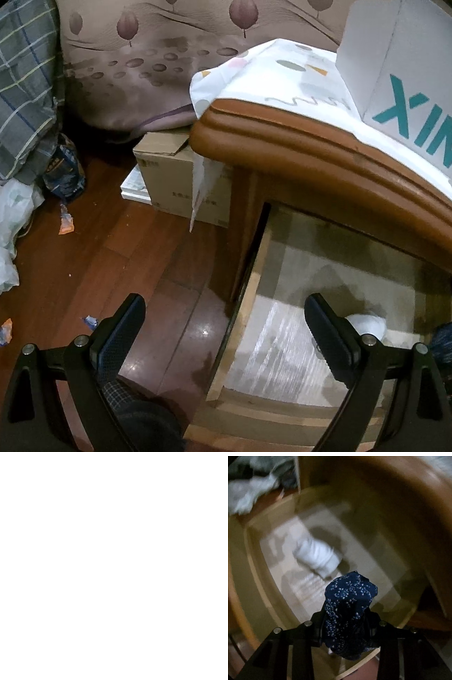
### Which is farther from the spot the photo was taken from, the spot at pixel [411, 601] or the spot at pixel [376, 590]?
the spot at pixel [411, 601]

### What's the distance between the spot at pixel [369, 585] and the dark blue speckled underwear @ [348, 606]?
approximately 2.7 cm

### Depth estimate for the dark blue speckled underwear @ [348, 606], please.
approximately 8.5 cm

### What's the distance to the spot at pixel [330, 596] from the camera position?
approximately 9.2 cm

### How far apart, point to point, are the spot at pixel [256, 560] and the spot at pixel [330, 596]?
approximately 17.6 cm

